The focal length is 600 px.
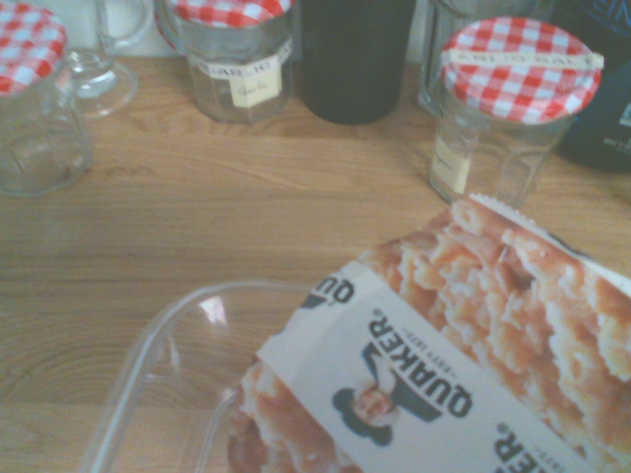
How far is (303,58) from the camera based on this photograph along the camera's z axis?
0.48 meters

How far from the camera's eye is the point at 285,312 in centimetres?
38.4

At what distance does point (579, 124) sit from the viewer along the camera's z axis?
43.2cm

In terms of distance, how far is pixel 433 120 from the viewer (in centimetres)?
49.7

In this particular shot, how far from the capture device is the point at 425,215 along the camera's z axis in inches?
17.12
